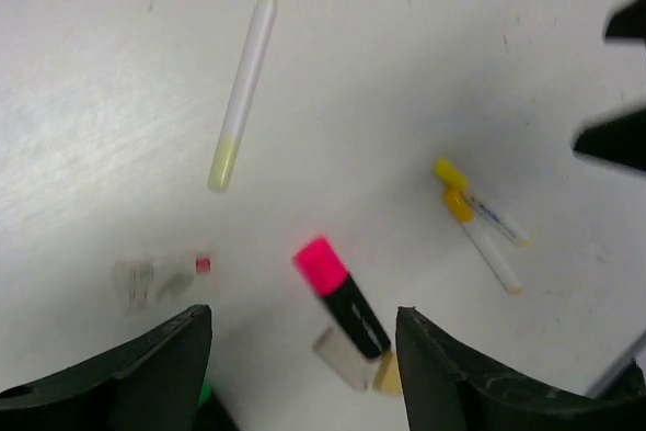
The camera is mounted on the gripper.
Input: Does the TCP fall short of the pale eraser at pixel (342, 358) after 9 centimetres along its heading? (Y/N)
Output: N
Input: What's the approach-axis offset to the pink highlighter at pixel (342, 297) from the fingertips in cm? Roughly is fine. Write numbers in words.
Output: nine centimetres
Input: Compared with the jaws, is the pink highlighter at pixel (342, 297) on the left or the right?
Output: right
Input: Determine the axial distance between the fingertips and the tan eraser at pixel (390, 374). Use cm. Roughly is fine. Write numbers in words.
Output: seven centimetres
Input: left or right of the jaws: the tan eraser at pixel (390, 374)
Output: right
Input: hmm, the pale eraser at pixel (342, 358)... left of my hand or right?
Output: right
